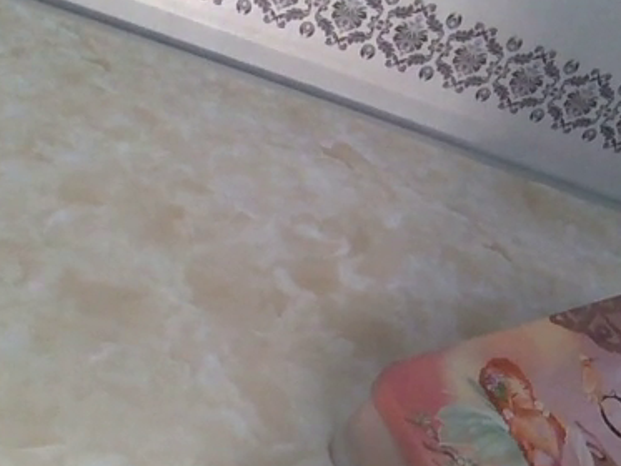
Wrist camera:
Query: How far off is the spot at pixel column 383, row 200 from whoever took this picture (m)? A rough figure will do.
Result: 0.55 metres
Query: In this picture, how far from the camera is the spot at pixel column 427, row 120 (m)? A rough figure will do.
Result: 0.66 metres
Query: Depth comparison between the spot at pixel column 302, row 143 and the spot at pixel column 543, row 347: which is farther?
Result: the spot at pixel column 302, row 143
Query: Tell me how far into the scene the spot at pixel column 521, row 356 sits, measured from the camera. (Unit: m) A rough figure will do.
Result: 0.36 metres
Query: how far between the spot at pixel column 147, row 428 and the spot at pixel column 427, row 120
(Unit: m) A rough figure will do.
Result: 0.42 metres
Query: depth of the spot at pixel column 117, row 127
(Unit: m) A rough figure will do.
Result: 0.50 metres
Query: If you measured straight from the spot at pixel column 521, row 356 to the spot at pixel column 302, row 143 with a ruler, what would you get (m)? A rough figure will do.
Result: 0.28 metres
